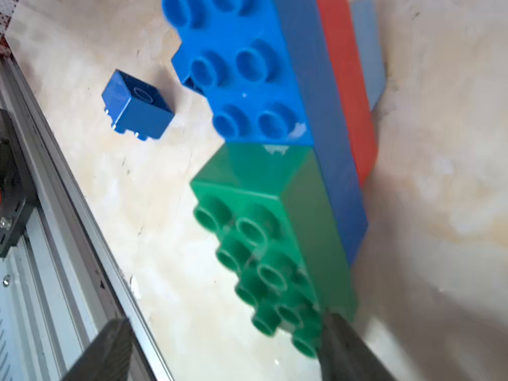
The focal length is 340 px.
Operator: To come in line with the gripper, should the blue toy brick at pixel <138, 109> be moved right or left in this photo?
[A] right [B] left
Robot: [A] right
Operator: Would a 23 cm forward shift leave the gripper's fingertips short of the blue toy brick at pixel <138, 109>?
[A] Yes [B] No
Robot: [B] No
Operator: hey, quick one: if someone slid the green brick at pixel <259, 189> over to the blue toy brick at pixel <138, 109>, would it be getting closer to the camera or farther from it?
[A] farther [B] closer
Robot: [A] farther
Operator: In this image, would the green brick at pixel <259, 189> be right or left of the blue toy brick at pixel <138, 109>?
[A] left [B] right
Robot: [B] right
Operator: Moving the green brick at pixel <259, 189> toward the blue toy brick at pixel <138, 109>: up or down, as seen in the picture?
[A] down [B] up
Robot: [B] up
